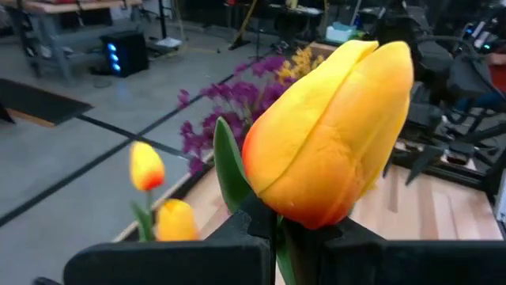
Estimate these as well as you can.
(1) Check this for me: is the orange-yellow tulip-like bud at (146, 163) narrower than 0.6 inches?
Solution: nope
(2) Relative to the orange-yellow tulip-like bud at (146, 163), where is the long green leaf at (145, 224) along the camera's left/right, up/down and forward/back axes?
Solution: left 0.4 inches, down 2.5 inches, forward 0.7 inches
